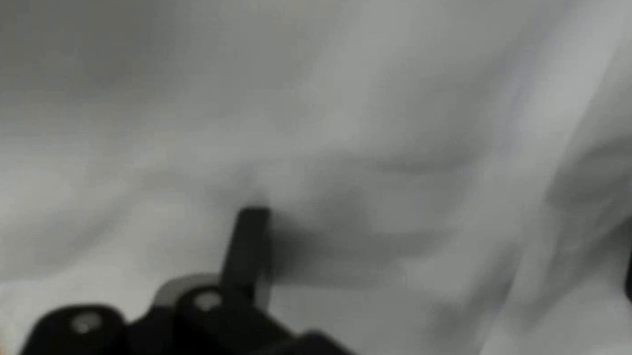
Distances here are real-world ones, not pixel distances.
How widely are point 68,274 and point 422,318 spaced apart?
0.284 feet

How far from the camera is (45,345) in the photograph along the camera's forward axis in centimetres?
10.0

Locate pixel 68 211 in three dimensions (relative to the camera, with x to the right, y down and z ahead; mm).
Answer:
(-57, 8, 154)

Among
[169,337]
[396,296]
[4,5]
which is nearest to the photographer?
[169,337]

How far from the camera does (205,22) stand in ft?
0.467

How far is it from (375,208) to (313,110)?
0.027 metres

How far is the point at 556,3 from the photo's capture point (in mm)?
138

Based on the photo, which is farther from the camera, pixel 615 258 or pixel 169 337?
pixel 615 258

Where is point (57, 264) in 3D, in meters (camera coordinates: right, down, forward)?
(-0.061, 0.021, 0.158)

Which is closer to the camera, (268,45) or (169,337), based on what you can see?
(169,337)

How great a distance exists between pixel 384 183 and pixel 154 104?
0.055 metres

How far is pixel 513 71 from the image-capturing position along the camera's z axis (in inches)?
5.62

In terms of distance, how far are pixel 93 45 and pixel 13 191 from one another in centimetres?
3.9

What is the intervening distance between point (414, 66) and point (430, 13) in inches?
0.46

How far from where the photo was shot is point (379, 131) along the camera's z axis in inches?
5.74

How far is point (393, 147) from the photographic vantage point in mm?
147

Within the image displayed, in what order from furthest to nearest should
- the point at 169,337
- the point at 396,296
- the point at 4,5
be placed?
the point at 396,296 > the point at 4,5 > the point at 169,337

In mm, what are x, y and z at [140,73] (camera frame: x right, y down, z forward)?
(-39, -23, 146)

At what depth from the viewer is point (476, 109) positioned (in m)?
0.145

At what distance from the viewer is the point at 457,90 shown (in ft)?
0.468

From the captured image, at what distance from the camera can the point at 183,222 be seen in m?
0.155

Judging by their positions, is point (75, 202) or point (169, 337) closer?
point (169, 337)
